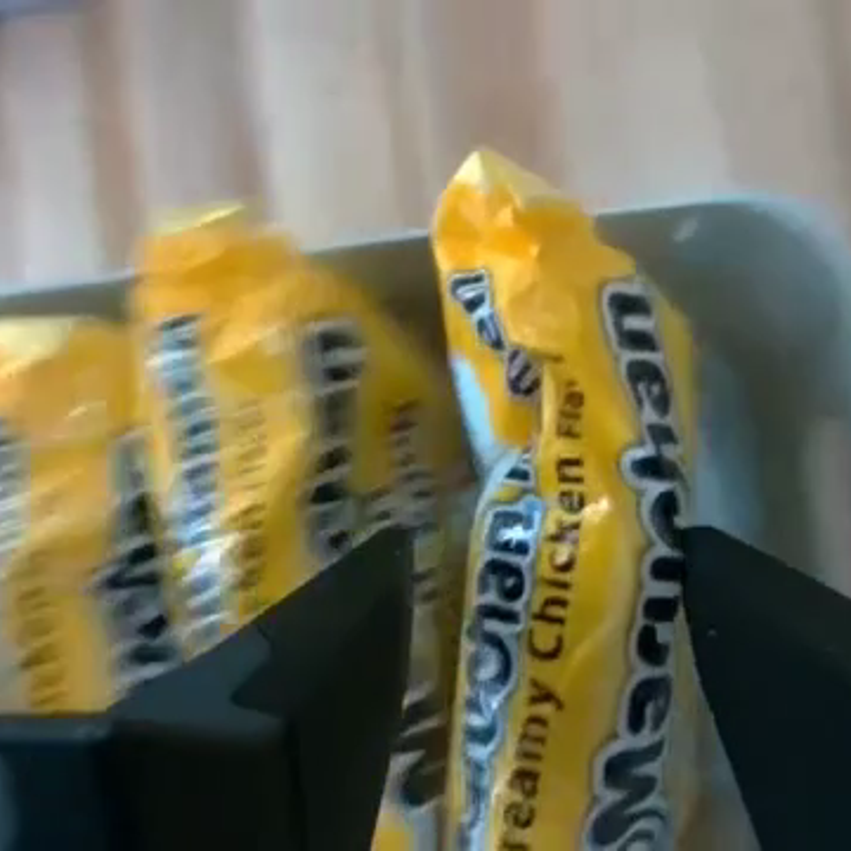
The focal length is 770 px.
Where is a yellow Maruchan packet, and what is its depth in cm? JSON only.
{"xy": [561, 450], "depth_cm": 10.3}
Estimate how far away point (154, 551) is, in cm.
12.6
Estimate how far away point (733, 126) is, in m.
0.220
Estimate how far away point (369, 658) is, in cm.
7.7
